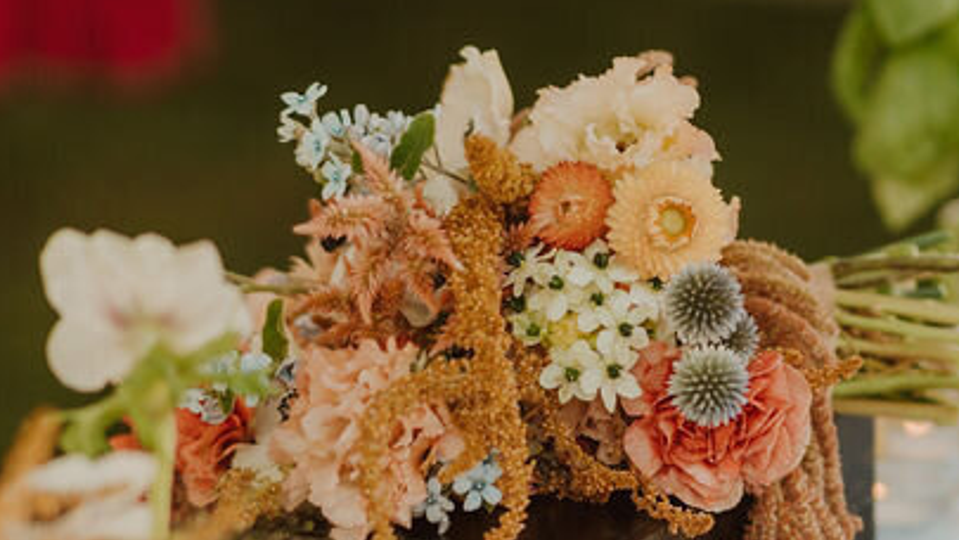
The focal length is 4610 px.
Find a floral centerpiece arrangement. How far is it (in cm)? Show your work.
Position in the image: (543, 346)
Opposite edges: (301, 230), (855, 522)
Size in the image = sqrt((855 - 301)^2 + (522 - 230)^2) = 626 px
Physical size: about 22.1 cm
Depth = focal length * physical size / size in the image = 4610 * 22.1 / 626 = 162.7 cm
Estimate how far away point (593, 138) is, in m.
1.621
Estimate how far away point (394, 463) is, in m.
1.590
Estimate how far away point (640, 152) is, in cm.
162.1
